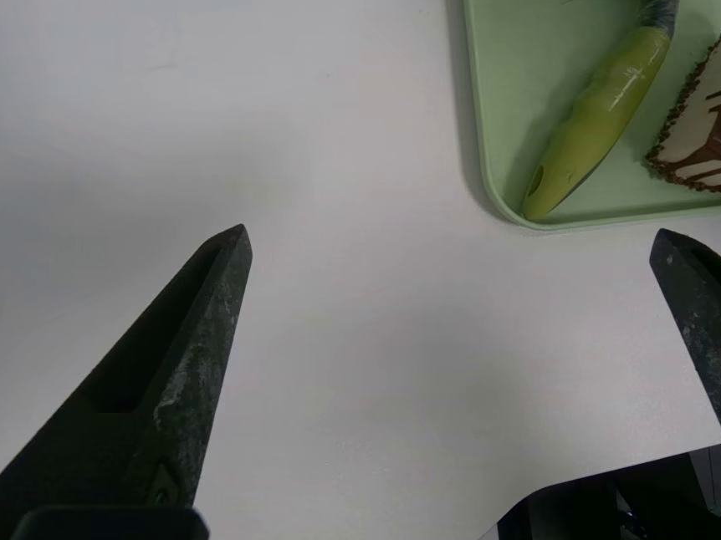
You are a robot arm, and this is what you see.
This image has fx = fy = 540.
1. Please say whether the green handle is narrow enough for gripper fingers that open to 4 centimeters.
Yes
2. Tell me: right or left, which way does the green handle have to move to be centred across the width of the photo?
Left
